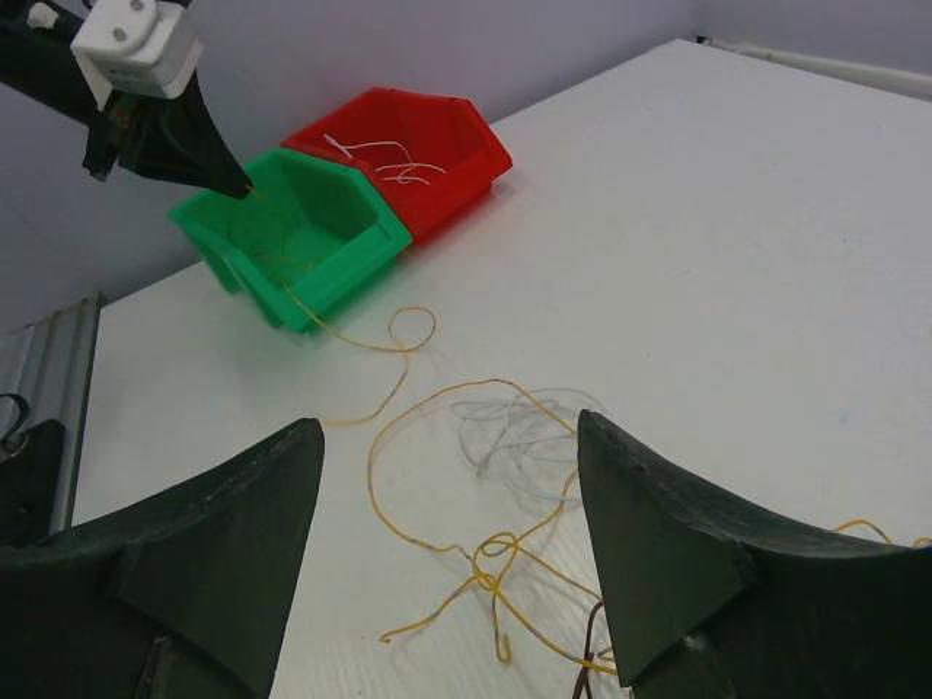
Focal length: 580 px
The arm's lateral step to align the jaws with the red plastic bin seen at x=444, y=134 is 1.5 centimeters left.
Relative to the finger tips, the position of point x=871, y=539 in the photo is lower.
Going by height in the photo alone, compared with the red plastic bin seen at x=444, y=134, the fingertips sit lower.
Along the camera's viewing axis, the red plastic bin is 52.5 centimeters out.
